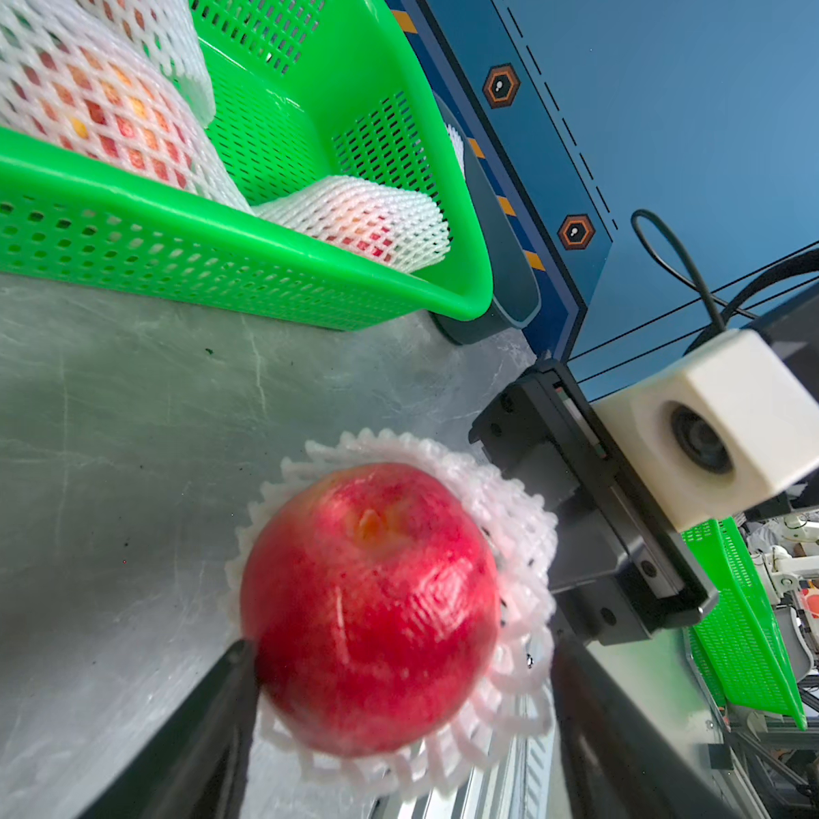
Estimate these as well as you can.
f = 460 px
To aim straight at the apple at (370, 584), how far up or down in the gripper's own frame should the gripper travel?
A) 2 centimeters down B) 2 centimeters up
B
